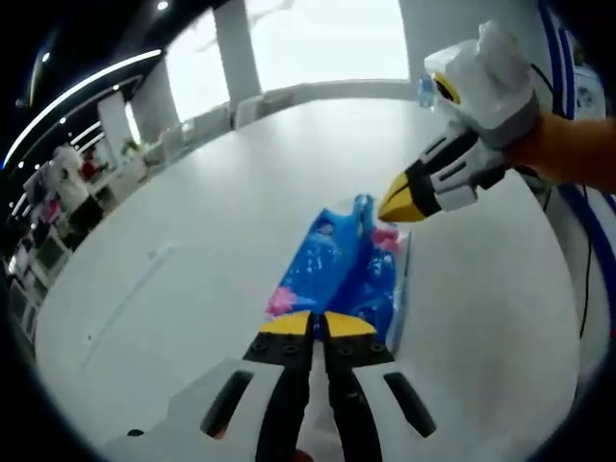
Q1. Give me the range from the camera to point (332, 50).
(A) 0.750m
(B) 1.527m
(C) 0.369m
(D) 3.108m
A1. B

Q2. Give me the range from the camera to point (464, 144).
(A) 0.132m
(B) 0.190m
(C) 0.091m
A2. A

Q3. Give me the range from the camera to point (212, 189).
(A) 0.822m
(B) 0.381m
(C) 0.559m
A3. B

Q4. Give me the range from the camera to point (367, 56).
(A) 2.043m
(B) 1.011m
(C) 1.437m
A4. C

